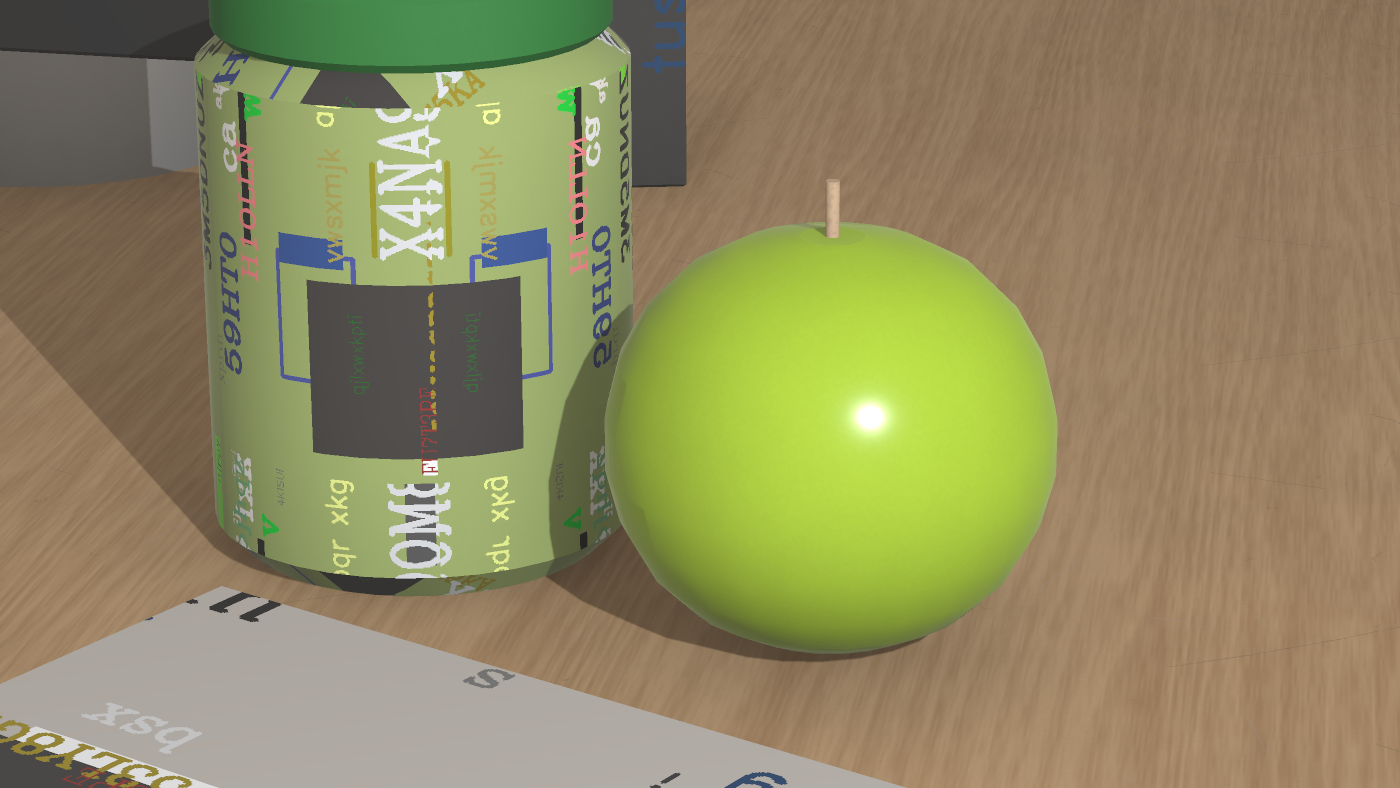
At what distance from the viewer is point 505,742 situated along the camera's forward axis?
53.3cm

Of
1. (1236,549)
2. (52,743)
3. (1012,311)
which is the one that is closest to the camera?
(52,743)

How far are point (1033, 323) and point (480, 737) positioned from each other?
1.114 ft

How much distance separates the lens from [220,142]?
0.675 m

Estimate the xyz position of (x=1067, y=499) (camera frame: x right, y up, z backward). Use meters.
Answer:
(0.074, -0.021, -0.739)

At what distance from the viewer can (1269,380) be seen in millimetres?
809

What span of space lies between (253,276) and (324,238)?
0.019 meters

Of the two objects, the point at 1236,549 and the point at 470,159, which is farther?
the point at 1236,549

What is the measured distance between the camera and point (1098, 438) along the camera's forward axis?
0.774 metres

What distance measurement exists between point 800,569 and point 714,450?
0.083ft

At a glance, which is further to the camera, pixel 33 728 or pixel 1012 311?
pixel 1012 311

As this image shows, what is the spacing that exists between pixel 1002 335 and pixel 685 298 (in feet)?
0.184

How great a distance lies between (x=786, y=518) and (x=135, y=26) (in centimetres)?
24.3

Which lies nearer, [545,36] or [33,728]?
[33,728]

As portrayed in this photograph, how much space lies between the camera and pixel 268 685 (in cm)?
55.3

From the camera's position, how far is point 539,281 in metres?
0.673

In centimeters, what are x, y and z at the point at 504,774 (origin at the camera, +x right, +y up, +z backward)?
(-2.8, -5.4, -52.2)

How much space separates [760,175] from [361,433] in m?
0.313

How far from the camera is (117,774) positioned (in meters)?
0.523

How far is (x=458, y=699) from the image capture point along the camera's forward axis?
1.796 ft

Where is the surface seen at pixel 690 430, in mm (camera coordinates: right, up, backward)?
(-2, -6, -630)

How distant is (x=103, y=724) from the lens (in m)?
0.539

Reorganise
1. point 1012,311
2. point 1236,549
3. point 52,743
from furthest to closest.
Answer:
point 1236,549, point 1012,311, point 52,743
